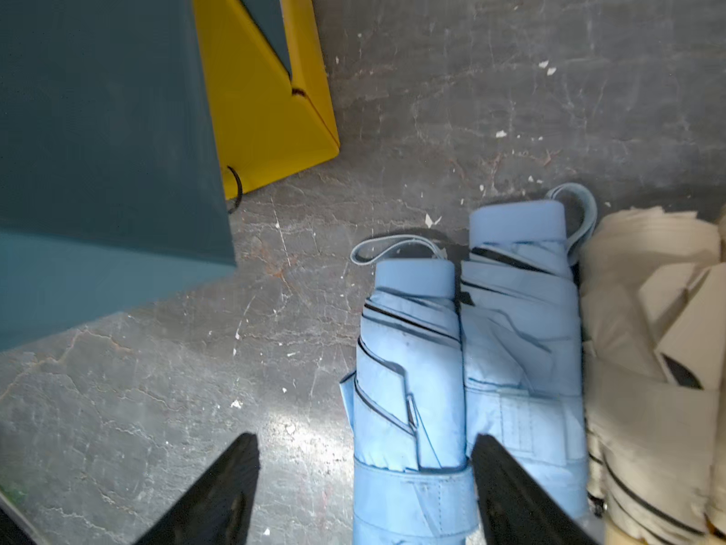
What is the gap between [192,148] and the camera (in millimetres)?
83

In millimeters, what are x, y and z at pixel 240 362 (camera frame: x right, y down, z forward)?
(-102, 70, 257)

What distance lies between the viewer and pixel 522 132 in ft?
0.70

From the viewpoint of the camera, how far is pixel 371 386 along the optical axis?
0.18 meters

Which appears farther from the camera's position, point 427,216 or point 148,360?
point 148,360

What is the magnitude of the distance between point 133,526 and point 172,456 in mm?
68

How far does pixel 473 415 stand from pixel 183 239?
0.17 m

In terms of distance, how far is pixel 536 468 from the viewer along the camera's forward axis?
0.15 metres

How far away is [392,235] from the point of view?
23.2 cm

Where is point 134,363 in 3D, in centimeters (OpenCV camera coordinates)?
(-21.4, 7.9, 29.1)

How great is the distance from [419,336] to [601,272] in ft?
0.33

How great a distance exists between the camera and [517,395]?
16.0 centimetres

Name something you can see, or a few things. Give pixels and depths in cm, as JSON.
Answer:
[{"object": "yellow drawer", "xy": [266, 94], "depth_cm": 17.4}]

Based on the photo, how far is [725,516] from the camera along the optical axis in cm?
12.9

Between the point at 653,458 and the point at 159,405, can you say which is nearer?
the point at 653,458

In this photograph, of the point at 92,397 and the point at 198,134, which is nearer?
the point at 198,134

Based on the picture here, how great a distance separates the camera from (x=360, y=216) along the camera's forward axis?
0.24m

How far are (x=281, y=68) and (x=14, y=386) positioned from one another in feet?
1.42
